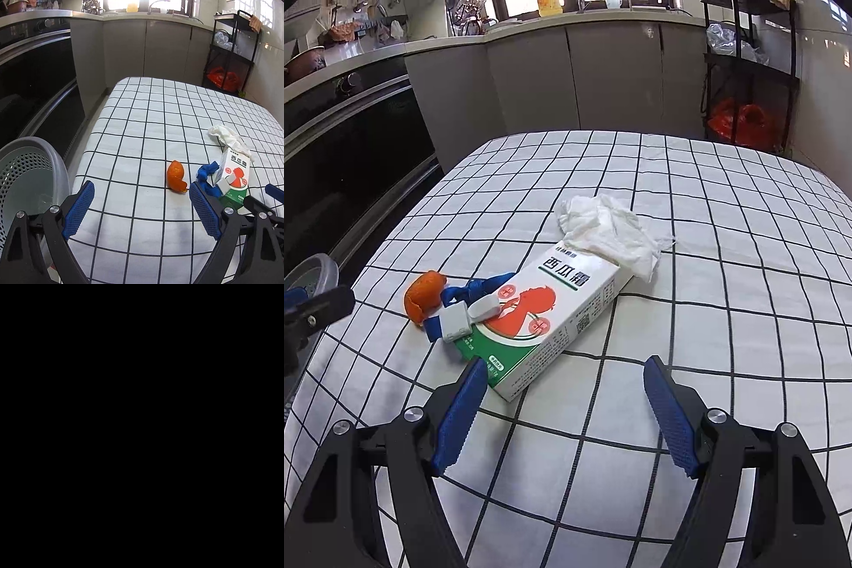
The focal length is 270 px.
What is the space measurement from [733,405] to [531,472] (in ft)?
0.375

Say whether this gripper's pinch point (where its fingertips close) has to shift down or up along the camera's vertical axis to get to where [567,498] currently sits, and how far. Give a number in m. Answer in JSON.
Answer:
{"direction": "down", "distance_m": 0.059}

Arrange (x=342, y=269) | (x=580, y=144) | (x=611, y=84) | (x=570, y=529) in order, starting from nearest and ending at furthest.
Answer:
(x=570, y=529) → (x=580, y=144) → (x=342, y=269) → (x=611, y=84)

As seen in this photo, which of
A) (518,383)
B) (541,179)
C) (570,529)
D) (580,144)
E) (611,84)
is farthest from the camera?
(611,84)

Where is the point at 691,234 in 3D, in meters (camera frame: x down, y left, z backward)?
(-0.043, -0.106, -0.212)

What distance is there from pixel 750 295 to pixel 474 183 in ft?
1.146

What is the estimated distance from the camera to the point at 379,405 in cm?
14.2

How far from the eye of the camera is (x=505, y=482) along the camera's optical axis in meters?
0.107

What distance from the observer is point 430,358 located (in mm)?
165

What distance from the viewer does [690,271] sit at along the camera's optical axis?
0.185 meters

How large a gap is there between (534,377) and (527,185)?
241 millimetres

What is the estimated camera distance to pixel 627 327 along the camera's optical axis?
16.2 cm

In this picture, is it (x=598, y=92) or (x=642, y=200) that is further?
(x=598, y=92)

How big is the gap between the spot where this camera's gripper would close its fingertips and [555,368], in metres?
0.025

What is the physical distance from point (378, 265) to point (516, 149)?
0.284 metres

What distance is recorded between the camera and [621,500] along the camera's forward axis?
95mm

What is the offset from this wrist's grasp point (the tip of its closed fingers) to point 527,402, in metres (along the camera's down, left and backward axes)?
(0.022, 0.022, -0.011)

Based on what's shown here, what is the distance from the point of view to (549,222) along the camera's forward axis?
0.248 metres

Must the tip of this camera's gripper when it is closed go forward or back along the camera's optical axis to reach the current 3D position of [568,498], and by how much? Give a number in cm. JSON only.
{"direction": "back", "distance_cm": 2.8}

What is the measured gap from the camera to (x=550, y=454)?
116mm

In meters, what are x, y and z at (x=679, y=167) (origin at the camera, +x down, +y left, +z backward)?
(-0.150, -0.141, -0.300)

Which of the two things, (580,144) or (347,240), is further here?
(347,240)

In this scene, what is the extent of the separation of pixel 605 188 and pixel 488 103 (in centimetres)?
100.7

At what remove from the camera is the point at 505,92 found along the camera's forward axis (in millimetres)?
956

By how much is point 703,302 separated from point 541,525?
0.544ft

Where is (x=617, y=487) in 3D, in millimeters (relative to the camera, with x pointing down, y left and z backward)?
(97, -24, -100)

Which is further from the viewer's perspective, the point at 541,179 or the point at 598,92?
the point at 598,92
